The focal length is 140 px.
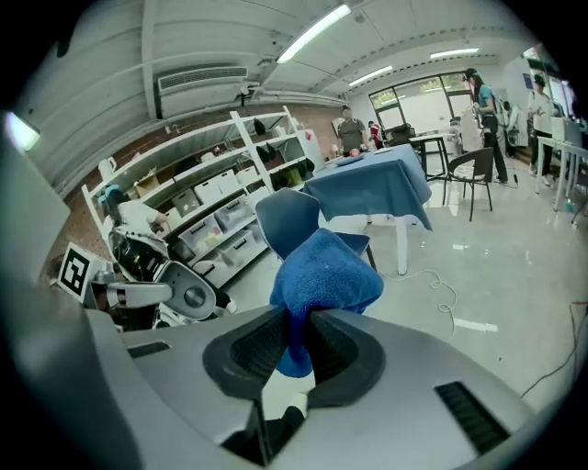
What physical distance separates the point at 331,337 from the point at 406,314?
0.936 metres

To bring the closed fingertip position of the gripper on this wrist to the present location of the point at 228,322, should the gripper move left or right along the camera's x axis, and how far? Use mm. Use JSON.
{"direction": "left", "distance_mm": 33}

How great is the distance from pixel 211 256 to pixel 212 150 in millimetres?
1693

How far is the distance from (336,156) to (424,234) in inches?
151.58

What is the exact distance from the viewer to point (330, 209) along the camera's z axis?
3.141 ft

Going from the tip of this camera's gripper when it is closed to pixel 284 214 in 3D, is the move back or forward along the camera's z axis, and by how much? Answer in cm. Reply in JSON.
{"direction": "forward", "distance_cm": 73.5}

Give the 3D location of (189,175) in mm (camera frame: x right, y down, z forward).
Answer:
(-1217, -689, 1288)

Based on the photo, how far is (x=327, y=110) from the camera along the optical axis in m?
3.773

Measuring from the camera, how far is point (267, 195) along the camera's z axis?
183.6 centimetres

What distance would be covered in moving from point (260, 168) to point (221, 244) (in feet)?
3.770

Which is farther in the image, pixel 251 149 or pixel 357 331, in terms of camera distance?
pixel 251 149

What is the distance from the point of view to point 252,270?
71.92 inches

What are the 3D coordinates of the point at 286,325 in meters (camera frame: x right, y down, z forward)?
(-0.008, 0.071, 0.098)

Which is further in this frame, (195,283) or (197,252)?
(197,252)

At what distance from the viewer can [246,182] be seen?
66.12 inches

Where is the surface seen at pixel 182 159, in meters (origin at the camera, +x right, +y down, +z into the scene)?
(-1.673, -1.131, 1.548)

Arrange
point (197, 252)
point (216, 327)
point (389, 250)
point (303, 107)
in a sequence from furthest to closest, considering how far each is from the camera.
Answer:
point (303, 107)
point (197, 252)
point (389, 250)
point (216, 327)

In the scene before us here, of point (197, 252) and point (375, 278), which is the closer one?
point (375, 278)

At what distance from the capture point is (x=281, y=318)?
0.306ft

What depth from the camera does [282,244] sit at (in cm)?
82.6

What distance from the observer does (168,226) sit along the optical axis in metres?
1.164

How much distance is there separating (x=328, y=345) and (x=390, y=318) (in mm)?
907

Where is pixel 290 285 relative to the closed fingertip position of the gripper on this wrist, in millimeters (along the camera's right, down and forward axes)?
(3, -13, 3)

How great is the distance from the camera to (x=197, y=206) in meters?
1.342

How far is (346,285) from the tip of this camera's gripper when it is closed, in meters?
0.051

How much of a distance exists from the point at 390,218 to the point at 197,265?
2.257 metres

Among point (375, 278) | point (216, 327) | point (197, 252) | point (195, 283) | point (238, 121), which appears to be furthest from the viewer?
point (238, 121)
